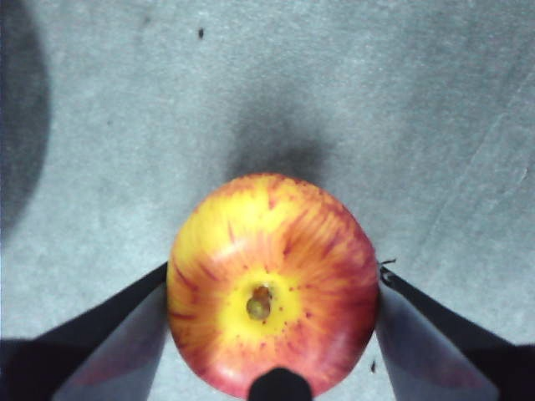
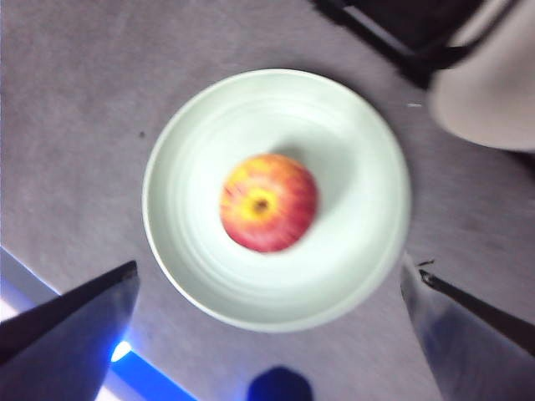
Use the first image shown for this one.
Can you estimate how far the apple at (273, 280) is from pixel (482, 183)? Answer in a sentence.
It's about 11.5 cm.
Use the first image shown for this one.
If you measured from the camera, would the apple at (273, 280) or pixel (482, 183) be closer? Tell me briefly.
The apple at (273, 280).
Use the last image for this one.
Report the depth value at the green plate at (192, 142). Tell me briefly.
30.0 cm.
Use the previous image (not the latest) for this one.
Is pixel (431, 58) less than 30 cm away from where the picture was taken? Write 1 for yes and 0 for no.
1
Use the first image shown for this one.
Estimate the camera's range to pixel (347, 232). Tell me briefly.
Looks like 10.3 cm.
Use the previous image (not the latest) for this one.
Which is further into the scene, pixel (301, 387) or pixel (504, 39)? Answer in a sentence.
That would be pixel (504, 39).
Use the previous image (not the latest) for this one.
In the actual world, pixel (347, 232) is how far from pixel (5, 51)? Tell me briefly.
Close to 17.0 cm.
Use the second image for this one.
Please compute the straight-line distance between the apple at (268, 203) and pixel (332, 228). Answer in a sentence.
It comes to 8.5 cm.
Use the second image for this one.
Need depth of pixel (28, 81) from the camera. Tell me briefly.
Approximately 31.7 cm.
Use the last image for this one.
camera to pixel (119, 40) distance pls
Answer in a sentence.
It's about 31.0 cm away.
